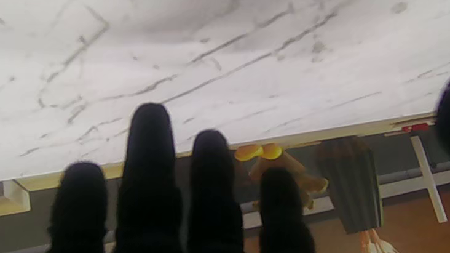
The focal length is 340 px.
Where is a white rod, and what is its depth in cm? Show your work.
Pixel: (414, 137)
Edges: (414, 135), (443, 222)
Size in pixels = sqrt((443 - 414)^2 + (222 - 135)^2) = 92 px
Physical size: about 18.9 cm
Distance = focal length * physical size / size in pixels = 340 * 18.9 / 92 = 69.8 cm
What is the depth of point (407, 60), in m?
0.221
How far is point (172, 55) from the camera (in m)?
0.162
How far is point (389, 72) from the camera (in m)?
0.238
